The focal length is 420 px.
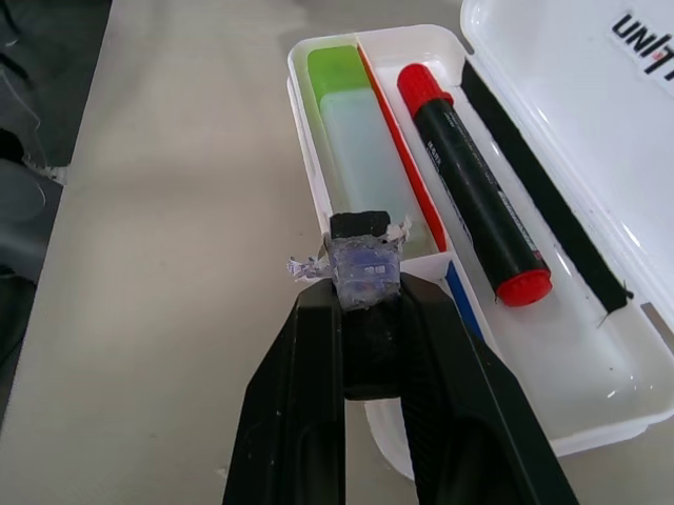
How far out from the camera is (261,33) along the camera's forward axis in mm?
254

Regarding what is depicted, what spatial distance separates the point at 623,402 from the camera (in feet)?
0.42

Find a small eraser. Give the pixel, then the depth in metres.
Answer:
[360, 263], 0.086 metres

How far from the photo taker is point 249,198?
184mm

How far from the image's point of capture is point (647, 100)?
0.500 feet

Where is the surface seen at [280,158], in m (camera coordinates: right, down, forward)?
(-0.024, -0.044, 0.197)

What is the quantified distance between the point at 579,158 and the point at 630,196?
1.03 inches

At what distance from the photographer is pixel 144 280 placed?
0.16 m

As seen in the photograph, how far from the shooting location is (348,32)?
25.2cm

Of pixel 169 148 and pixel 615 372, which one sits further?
pixel 169 148

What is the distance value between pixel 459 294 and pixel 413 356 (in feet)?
0.27

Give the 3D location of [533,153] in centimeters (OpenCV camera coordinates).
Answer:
(8.6, -4.2, 17.6)

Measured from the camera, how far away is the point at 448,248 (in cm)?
15.2

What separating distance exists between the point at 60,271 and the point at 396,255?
14.5 centimetres

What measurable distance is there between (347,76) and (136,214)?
0.386 feet

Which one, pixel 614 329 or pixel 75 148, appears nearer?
pixel 614 329

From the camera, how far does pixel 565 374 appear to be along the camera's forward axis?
136 mm
